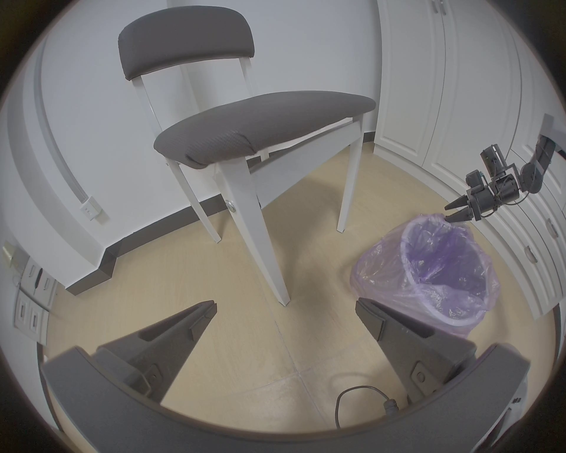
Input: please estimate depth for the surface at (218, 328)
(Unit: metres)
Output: 0.380 m
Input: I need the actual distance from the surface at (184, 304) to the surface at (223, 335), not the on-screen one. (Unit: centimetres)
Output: 18.1 cm
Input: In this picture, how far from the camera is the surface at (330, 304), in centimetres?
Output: 39.6 cm
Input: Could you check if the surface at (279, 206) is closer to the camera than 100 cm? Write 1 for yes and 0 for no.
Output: 1
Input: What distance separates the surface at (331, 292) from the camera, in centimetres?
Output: 41.8 cm
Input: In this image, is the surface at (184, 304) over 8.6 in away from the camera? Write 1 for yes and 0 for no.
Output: 1
